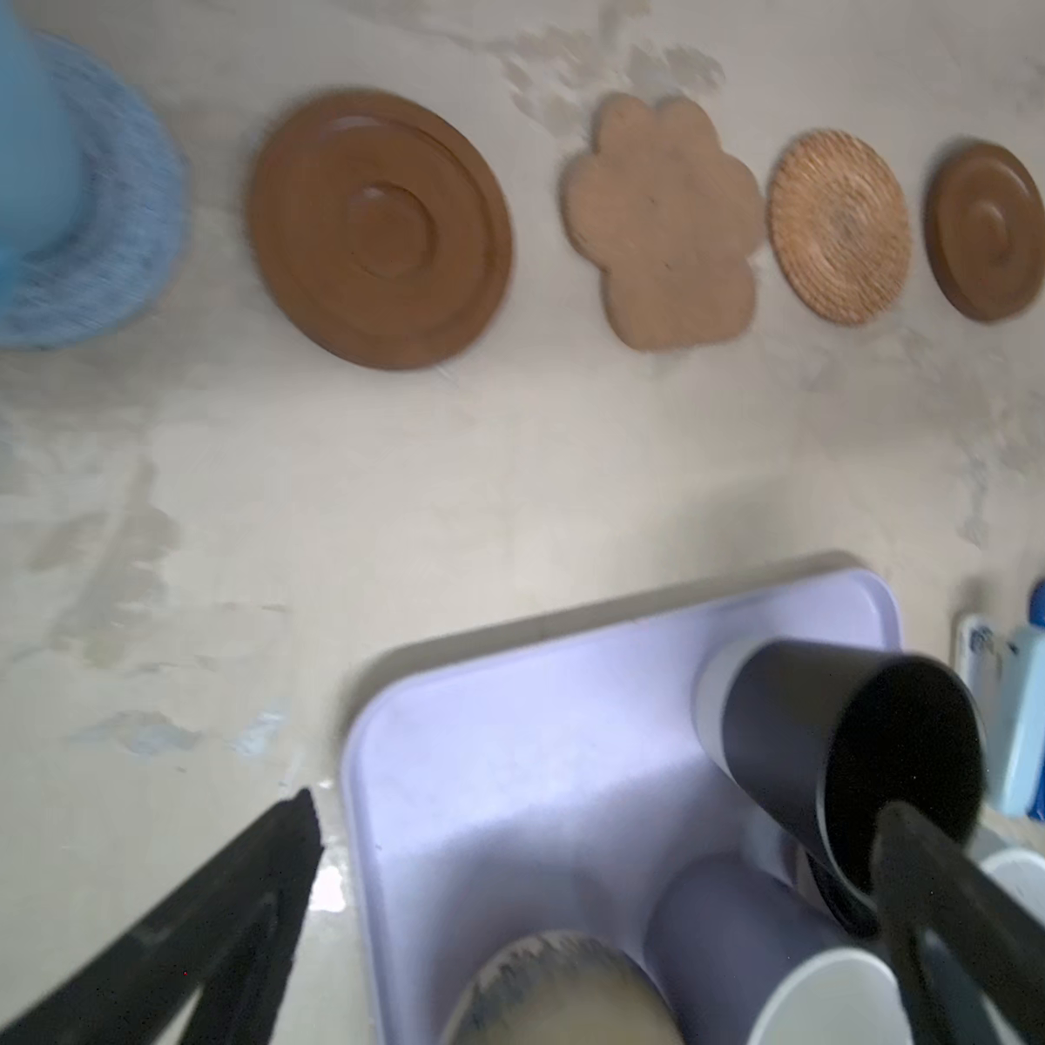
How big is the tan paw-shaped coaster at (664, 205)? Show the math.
Real span ≈ 12.1 cm
Opposite edges: (663, 104), (663, 348)
Apparent span = 348 − 104 = 244 px
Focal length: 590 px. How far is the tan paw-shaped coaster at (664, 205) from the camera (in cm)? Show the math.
Distance = focal length × real span ÷ apparent span = 590 × 12.1 ÷ 244 = 29.3 cm
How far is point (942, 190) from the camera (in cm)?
37.4
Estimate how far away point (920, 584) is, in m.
0.371
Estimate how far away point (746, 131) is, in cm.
33.1
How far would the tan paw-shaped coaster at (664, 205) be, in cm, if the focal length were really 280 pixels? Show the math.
Distance = focal length × real span ÷ apparent span = 280 × 12.1 ÷ 244 = 13.9 cm
